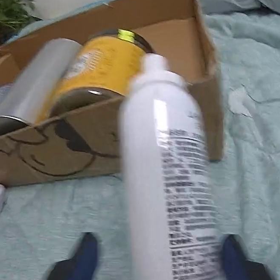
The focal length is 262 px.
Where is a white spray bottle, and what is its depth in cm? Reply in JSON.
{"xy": [173, 197], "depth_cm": 11.1}
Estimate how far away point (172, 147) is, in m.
0.117
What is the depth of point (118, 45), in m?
0.215
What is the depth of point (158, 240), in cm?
10.9
